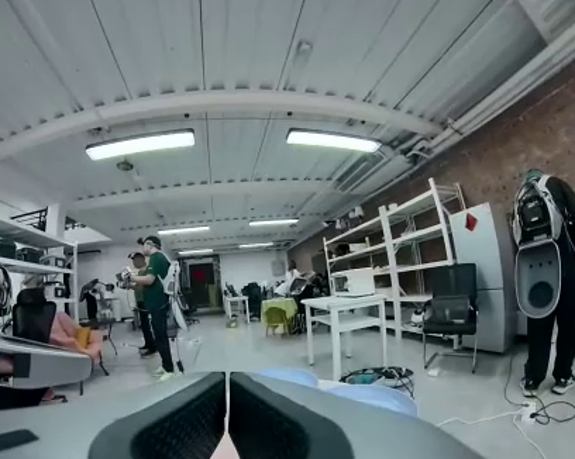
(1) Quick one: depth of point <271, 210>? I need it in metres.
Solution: 5.21
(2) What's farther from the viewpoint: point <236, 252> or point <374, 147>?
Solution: point <236, 252>
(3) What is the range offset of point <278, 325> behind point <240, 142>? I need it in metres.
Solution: 1.05
